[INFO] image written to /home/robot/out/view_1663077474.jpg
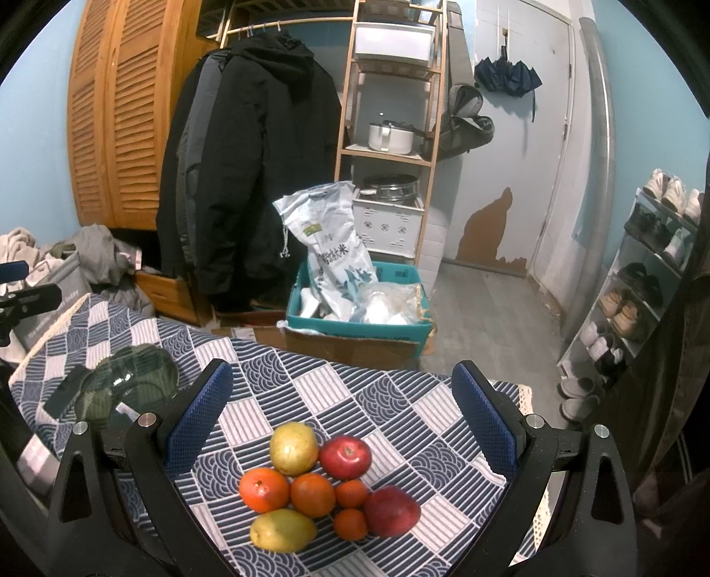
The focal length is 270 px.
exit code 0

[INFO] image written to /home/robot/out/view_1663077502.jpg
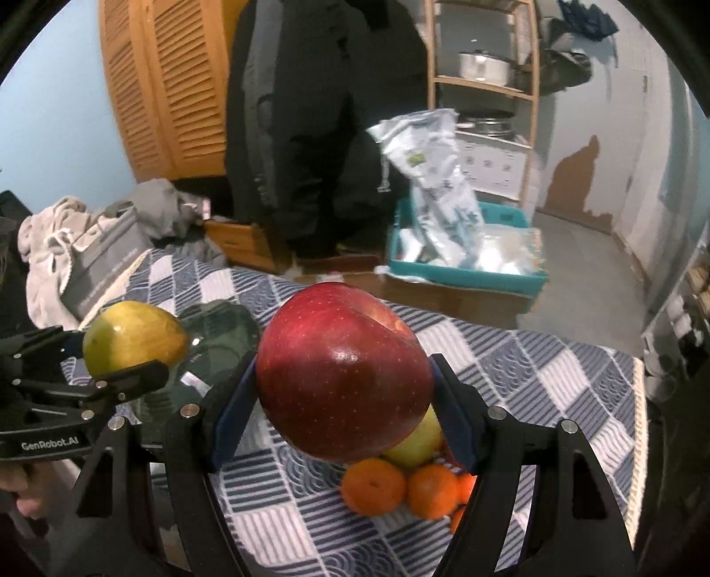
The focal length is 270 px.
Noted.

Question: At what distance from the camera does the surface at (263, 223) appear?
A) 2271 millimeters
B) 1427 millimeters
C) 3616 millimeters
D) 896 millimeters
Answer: D)

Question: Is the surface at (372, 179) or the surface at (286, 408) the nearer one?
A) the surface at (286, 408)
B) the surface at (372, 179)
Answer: A)

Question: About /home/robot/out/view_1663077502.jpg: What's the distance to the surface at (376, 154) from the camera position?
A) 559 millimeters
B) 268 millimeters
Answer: A)

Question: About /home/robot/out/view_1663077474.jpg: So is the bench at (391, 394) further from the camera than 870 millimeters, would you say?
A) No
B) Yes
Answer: A)

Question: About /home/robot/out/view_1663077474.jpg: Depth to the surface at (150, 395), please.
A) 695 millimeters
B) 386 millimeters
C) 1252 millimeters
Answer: B)

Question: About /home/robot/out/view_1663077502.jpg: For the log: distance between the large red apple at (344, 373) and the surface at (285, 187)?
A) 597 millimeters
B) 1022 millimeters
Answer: A)

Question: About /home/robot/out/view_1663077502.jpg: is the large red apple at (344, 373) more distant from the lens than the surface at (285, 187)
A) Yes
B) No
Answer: B)

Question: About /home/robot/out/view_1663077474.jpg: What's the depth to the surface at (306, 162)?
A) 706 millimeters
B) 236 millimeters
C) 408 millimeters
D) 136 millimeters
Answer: A)

